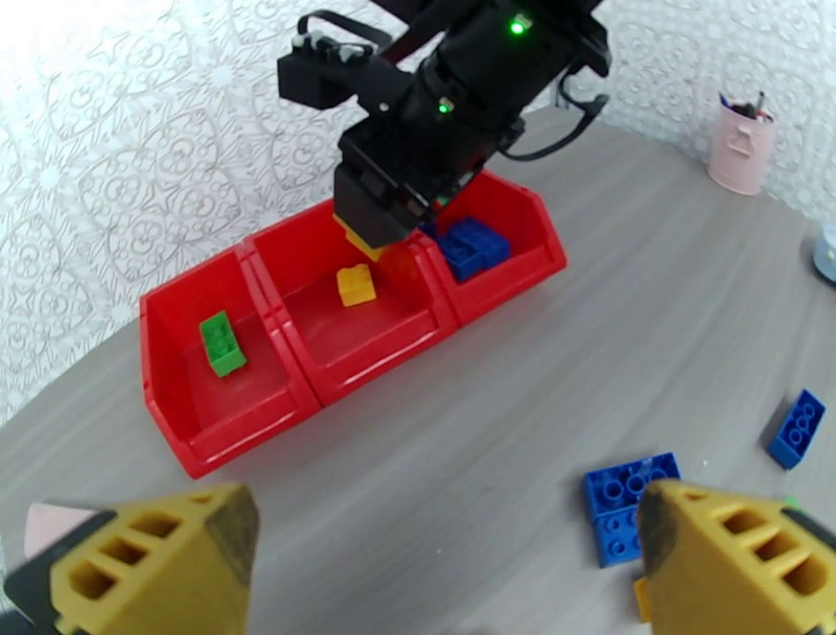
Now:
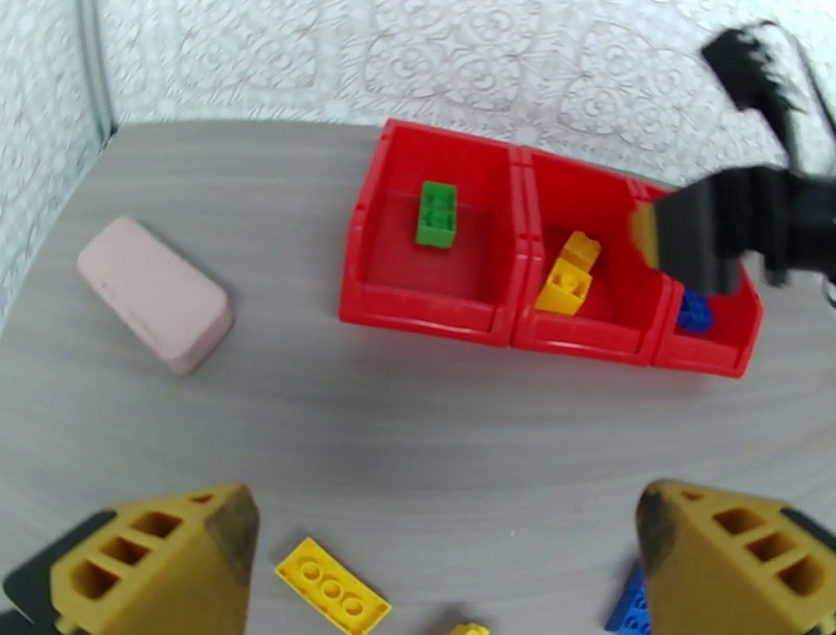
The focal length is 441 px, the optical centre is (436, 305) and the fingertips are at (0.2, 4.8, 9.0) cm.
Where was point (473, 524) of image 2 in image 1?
[400, 565]
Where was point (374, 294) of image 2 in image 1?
[198, 443]
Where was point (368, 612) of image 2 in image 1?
out of view
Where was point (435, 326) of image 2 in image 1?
[256, 435]
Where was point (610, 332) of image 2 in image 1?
[398, 331]
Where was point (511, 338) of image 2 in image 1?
[318, 400]
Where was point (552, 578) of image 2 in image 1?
[507, 560]
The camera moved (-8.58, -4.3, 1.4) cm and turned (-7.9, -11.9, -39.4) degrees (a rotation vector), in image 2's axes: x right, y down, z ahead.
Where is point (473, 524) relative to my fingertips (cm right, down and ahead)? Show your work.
Same point in image 1: (400, 565)
Lens distortion: too large to triangulate
Estimated depth ≈ 25.2 cm
Right of the camera ≈ 2.4 cm
Down from the camera ≈ 13.9 cm
Offset = (right, down, depth) − fingertips = (2.4, 13.9, 25.2) − (0.2, 4.8, 9.0) = (2.2, 9.1, 16.2) cm
Between the fingers? no
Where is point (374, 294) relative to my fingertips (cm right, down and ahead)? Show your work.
Same point in image 1: (198, 443)
Lens distortion: too large to triangulate
Estimated depth ≈ 29.2 cm
Right of the camera = (x − centre x) × depth / focal length = (374 − 436) × 29.2 / 441 = -4.1 cm
Down from the camera = (y − centre y) × depth / focal length = (294 − 305) × 29.2 / 441 = -0.7 cm
Offset = (right, down, depth) − fingertips = (-4.1, -0.7, 29.2) − (0.2, 4.8, 9.0) = (-4.3, -5.5, 20.2) cm
Between the fingers? no
